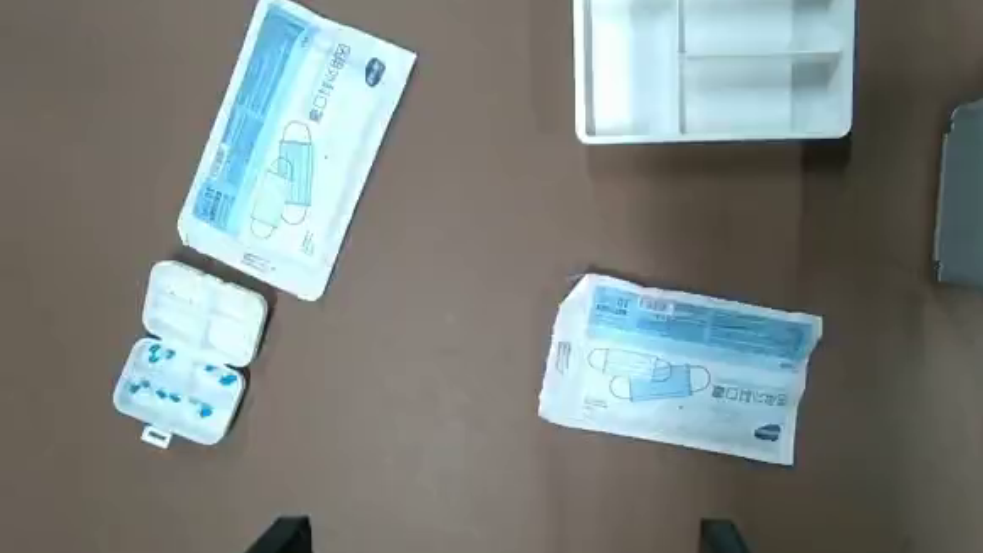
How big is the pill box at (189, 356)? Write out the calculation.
True span ~ 17.5 cm
Endpoints: (162, 447), (214, 278)
Span in the image = sqrt((214 - 162)**2 + (447 - 278)**2) = 177 px
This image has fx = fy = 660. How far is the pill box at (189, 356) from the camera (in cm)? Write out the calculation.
Distance from the camera = focal length * true span / span in the image = 660 * 17.5 / 177 = 65.3 cm
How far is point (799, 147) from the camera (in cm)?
59.3
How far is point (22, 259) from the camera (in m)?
0.624
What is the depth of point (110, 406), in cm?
64.0
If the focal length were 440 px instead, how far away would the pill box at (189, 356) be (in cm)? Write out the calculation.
Distance from the camera = focal length * true span / span in the image = 440 * 17.5 / 177 = 43.5 cm
